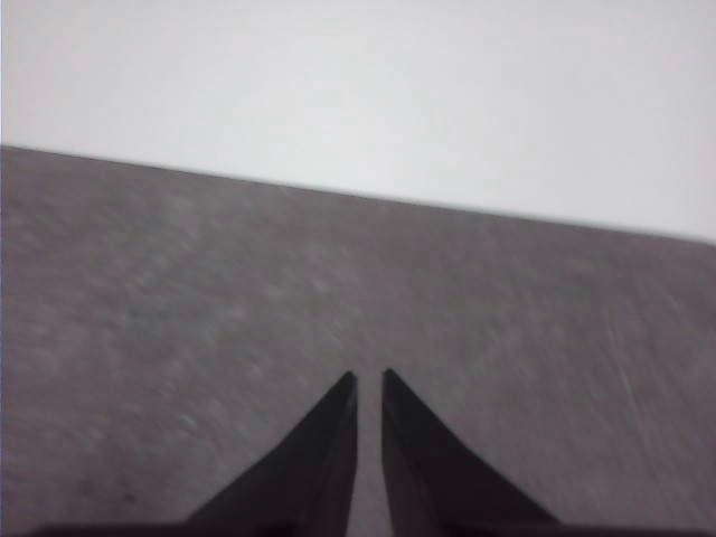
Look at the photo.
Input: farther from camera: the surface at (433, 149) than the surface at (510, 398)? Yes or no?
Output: yes
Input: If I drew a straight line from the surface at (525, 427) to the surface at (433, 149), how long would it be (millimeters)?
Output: 427 millimeters
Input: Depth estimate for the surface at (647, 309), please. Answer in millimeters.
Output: 536 millimeters
